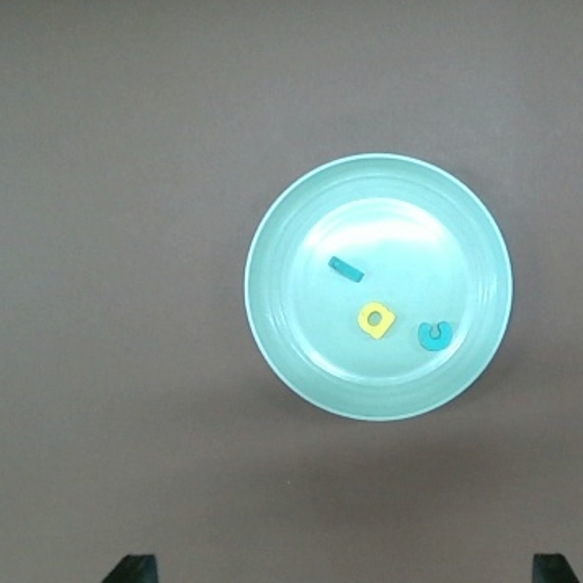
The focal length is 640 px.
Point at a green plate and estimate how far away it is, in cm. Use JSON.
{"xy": [379, 276], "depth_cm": 48.6}
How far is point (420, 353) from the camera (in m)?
0.491
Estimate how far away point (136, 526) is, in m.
0.512
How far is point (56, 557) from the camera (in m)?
0.515
